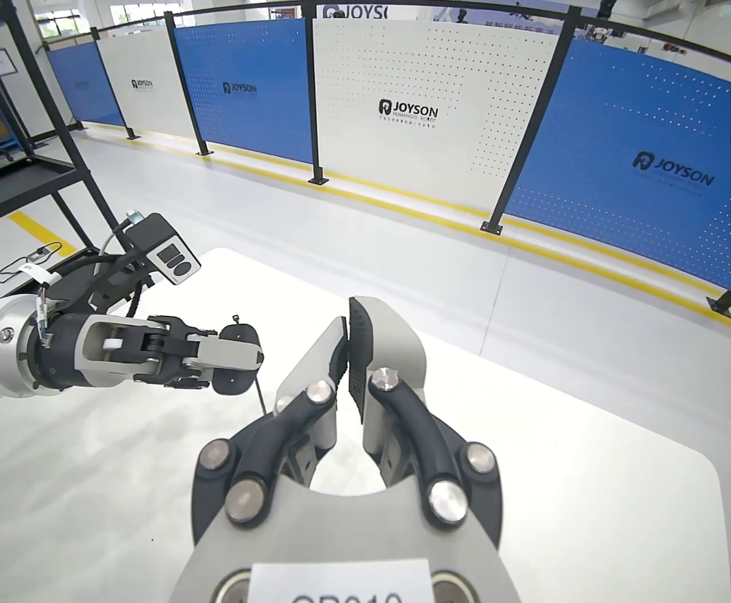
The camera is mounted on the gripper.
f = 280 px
- Guess how far the point at (629, 194) is from the lens. [feet]
- 3.7 ft
- What's the camera's distance to the point at (613, 336)? [feet]
- 4.3 ft
- Find the distance between the point at (201, 238) and the camera. [feet]
- 4.7 ft
- Check whether the distance from the camera to the point at (433, 157) exceeds 3 ft. Answer yes or no.
- yes
